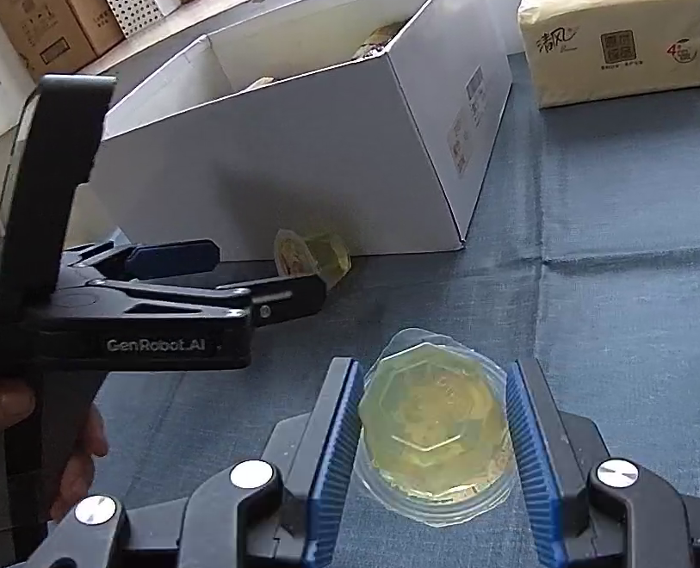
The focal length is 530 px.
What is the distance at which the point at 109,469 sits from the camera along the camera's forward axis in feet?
0.928

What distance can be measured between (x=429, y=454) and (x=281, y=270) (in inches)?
8.55

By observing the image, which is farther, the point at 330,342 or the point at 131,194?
the point at 131,194

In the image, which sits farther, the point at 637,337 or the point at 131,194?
the point at 131,194

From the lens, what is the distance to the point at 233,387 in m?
0.290

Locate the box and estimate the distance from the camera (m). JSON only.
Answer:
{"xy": [354, 151], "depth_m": 0.263}

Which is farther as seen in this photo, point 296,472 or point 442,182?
point 442,182

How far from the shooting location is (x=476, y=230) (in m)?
0.296

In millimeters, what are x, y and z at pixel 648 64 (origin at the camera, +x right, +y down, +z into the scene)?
(202, -150, 299)

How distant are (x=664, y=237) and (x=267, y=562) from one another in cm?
24.2

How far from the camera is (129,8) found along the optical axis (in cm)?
82.5

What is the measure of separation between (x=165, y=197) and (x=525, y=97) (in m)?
0.281

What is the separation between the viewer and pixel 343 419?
0.102 m

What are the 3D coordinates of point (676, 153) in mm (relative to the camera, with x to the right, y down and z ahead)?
(194, -76, 266)

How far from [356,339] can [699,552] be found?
0.733ft

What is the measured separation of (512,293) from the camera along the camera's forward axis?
0.252 meters

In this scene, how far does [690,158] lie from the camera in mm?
258

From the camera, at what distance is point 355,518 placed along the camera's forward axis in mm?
205
